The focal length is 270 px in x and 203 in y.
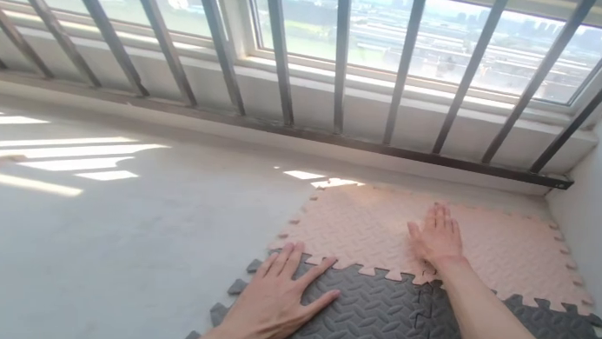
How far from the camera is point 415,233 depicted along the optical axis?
460 mm

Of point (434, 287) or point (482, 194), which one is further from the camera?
point (482, 194)

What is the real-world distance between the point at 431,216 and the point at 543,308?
0.934ft

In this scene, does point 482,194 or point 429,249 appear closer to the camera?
point 429,249

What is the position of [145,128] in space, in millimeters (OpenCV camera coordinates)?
(-392, -135, 939)

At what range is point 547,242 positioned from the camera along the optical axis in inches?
16.65

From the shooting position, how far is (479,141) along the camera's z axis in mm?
558

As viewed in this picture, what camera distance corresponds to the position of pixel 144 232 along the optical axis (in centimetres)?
57.9

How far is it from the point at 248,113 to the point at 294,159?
0.582 ft

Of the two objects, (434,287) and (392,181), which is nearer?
(434,287)

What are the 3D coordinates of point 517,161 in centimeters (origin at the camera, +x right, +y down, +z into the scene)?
(52.0, -3.9, 55.0)

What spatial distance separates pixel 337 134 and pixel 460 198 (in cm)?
36.7

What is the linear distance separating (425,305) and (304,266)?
0.706 ft

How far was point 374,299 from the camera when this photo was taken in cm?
37.7

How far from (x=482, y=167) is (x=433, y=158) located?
0.122 m

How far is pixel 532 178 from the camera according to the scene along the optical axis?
51.3 cm

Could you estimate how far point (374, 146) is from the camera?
2.178 ft

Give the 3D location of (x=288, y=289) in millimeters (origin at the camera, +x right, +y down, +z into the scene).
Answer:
(-20, 231, 394)

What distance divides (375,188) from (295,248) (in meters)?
0.279

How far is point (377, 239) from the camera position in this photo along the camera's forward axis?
489 mm

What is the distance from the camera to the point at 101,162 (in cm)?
80.4
